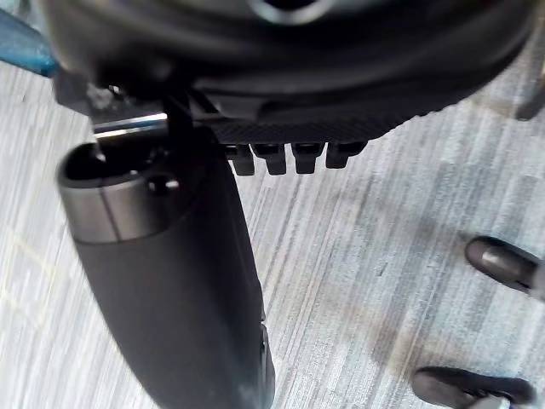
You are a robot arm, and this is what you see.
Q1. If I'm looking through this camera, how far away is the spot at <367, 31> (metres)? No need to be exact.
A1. 0.04 m or so.

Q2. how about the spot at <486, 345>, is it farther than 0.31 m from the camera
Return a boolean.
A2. true

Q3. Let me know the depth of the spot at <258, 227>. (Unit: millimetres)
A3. Roughly 659 mm from the viewpoint.

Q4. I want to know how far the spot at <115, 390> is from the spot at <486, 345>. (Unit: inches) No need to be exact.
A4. Approximately 41 in.

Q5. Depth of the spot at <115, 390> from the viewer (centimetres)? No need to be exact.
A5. Close to 81 cm.

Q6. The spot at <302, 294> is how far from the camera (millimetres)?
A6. 600 mm, roughly.

